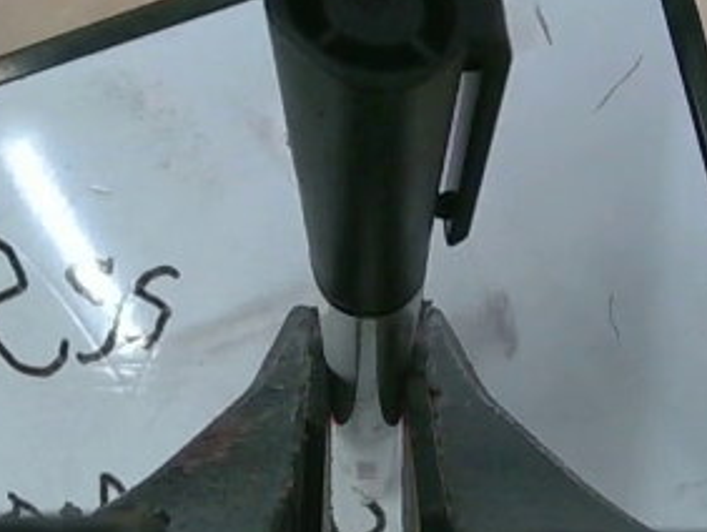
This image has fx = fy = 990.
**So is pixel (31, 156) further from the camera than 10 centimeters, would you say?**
Yes

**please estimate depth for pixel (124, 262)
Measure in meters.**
Around 0.207 meters.

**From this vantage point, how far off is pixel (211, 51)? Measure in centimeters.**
Depth: 19.0 centimeters.

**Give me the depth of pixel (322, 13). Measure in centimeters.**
The camera is 6.5 centimeters from pixel (322, 13).

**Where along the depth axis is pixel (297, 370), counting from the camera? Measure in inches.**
Pixel (297, 370) sits about 4.8 inches away.

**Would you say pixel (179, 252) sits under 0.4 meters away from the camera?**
Yes

